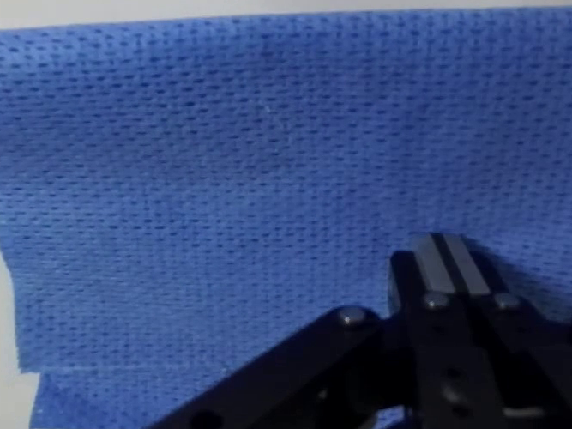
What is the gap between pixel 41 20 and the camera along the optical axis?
168 millimetres

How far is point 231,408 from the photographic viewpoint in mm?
94

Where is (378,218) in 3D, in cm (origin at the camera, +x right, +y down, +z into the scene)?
(2.5, 0.1, 16.8)

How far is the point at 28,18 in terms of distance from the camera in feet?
0.554

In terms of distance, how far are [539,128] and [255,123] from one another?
0.232ft

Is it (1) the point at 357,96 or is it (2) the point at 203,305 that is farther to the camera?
(2) the point at 203,305

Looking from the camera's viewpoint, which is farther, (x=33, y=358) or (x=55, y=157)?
(x=33, y=358)

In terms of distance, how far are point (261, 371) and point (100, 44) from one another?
95mm

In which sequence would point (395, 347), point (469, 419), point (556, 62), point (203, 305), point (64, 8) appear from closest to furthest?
point (469, 419)
point (395, 347)
point (556, 62)
point (64, 8)
point (203, 305)

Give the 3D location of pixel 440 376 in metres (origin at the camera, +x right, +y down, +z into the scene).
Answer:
(0.024, 0.025, 0.097)

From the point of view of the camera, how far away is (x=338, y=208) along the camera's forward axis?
0.168 meters

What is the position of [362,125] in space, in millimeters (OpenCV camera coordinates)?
(19, -22, 157)

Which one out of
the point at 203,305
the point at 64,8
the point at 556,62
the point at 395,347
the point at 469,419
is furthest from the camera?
the point at 203,305

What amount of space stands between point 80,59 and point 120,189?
36 mm

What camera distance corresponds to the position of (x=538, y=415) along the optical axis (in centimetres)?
10.1

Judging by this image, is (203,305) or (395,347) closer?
(395,347)

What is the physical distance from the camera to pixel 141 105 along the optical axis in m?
0.160

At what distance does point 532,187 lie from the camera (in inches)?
6.25

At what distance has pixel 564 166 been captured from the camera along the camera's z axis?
0.509ft

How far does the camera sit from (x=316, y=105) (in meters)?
0.156

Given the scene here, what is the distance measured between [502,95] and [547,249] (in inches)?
1.79

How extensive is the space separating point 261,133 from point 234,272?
0.044m

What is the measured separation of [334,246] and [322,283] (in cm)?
1.2
